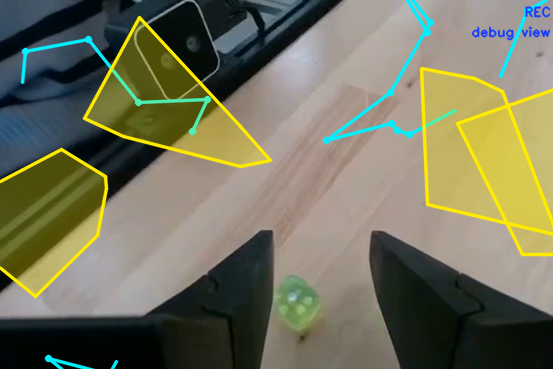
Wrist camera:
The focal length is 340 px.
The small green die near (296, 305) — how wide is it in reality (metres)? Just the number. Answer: 0.018
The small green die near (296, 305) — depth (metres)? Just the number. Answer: 0.122
